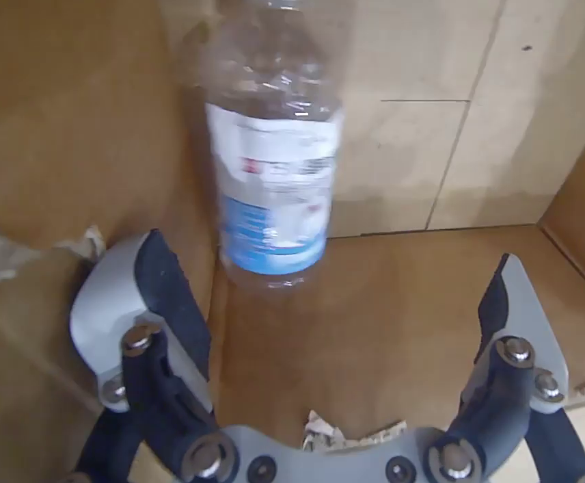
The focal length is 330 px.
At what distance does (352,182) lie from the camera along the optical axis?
0.24 m

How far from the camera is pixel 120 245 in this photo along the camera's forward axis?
0.11 m

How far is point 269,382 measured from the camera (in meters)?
0.17

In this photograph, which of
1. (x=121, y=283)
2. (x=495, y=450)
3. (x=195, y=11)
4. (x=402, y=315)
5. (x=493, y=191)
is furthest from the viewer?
(x=493, y=191)

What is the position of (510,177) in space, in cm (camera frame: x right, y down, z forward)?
(18.7, -5.5, 25.7)

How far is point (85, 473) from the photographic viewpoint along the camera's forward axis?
7.6 cm

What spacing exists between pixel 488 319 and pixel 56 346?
0.412ft

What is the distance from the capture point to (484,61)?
19.9 cm

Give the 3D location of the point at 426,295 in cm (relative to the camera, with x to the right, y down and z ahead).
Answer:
(9.4, 3.8, 22.0)

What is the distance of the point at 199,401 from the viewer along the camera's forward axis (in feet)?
0.27

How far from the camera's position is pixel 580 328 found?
0.19 m

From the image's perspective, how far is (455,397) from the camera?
0.16 meters

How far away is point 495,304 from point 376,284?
131mm

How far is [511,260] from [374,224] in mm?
167

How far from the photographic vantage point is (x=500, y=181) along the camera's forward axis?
0.26 meters

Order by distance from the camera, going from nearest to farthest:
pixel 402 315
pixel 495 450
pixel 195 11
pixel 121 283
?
pixel 495 450 → pixel 121 283 → pixel 195 11 → pixel 402 315

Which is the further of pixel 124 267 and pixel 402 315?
pixel 402 315

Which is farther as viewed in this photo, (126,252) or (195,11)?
(195,11)

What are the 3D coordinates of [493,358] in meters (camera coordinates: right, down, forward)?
(0.051, 0.030, 0.077)

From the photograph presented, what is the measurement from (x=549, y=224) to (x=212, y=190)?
294 millimetres

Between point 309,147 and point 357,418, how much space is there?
0.445ft

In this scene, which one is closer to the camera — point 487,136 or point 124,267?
point 124,267

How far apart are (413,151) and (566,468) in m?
0.21
